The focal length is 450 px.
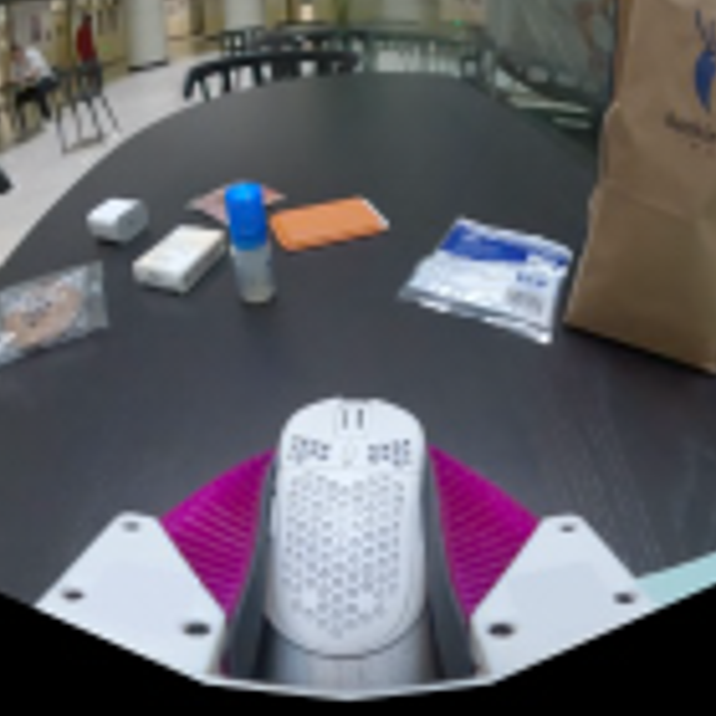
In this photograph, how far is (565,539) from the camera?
10.1 centimetres

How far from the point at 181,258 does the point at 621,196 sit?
0.997ft

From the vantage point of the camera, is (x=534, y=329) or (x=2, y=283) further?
(x=2, y=283)

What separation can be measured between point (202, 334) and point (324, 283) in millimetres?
96

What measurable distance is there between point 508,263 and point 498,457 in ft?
0.588

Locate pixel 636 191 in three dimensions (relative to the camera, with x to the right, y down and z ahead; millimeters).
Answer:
(152, -83, 194)

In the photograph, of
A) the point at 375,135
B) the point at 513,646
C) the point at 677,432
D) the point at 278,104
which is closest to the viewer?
the point at 513,646

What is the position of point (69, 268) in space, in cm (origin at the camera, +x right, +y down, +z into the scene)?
(-26.3, -7.3, 34.0)

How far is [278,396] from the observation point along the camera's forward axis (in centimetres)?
24.5

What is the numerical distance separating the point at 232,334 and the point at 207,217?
0.596 ft

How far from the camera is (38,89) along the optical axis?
3.395 meters

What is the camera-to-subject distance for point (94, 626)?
0.062 metres

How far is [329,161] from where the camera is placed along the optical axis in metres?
0.506

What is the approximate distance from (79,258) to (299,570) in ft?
1.229

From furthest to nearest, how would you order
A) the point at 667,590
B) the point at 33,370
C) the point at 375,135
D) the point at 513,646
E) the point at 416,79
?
the point at 416,79
the point at 375,135
the point at 33,370
the point at 667,590
the point at 513,646

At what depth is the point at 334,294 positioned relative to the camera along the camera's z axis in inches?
12.27

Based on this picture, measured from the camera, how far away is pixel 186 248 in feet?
1.075

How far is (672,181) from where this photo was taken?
0.177m

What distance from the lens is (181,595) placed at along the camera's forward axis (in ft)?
0.260

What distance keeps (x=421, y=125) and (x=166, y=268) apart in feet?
1.656

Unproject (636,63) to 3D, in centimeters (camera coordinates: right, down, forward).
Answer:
(14.5, -14.2, 15.5)

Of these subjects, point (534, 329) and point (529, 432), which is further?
point (534, 329)

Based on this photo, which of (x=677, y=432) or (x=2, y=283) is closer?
(x=677, y=432)
